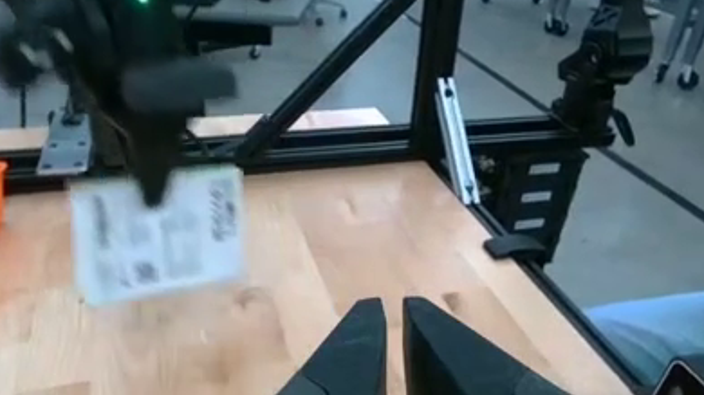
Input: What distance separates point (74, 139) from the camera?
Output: Approximately 65.1 centimetres.
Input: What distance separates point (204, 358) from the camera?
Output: Approximately 41.3 centimetres.
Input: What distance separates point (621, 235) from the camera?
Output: Approximately 218.1 centimetres.
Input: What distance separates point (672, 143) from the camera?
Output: Approximately 293.7 centimetres.
